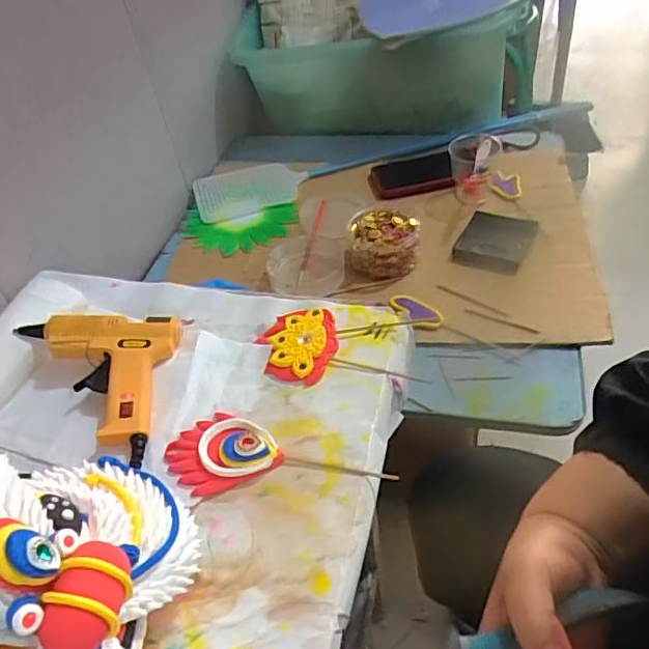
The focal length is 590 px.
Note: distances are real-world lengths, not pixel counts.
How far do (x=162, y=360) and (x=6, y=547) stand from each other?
0.27m

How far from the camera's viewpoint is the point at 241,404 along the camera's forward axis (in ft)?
1.64

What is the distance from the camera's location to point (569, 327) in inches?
27.80

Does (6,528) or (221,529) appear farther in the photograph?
(221,529)

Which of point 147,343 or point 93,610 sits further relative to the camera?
point 147,343

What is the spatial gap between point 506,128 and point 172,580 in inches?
37.54

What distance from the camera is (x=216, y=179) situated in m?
1.02

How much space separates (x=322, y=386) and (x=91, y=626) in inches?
10.28

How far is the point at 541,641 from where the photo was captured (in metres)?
0.29

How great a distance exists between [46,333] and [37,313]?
39mm

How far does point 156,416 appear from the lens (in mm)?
492

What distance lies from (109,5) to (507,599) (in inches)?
30.18

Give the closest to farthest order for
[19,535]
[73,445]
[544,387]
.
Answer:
1. [19,535]
2. [73,445]
3. [544,387]

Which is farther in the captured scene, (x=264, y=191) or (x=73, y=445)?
(x=264, y=191)

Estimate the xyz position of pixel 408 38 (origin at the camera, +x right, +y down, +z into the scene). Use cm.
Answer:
(14.2, -47.9, 98.2)

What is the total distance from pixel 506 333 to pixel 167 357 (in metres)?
0.41

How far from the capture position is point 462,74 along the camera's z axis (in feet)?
3.31

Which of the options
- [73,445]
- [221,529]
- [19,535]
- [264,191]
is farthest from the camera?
[264,191]

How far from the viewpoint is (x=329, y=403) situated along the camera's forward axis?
483 mm

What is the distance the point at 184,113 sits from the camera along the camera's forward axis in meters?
1.05

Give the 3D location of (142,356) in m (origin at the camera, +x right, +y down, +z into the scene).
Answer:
(-0.162, 0.028, 0.522)

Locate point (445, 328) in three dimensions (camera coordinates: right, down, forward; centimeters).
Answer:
(15.1, 0.5, 73.0)

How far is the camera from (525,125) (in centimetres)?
104.7
